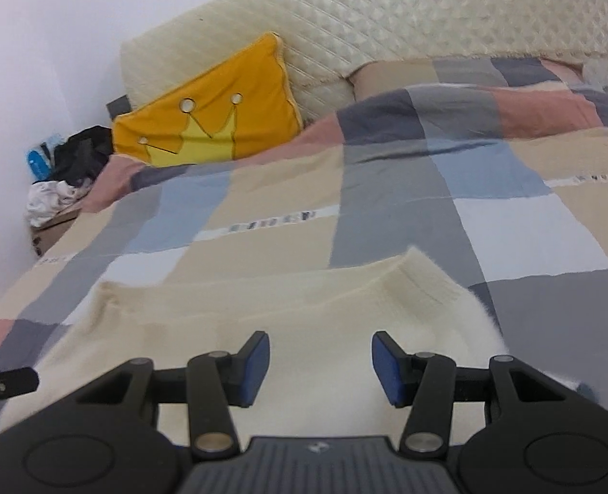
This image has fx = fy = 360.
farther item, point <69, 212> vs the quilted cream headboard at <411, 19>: Point <69, 212>.
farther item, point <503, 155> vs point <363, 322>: Point <503, 155>.
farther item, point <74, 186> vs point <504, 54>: Point <74, 186>.
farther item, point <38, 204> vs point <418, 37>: Point <38, 204>.
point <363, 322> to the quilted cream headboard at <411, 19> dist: 93 cm.
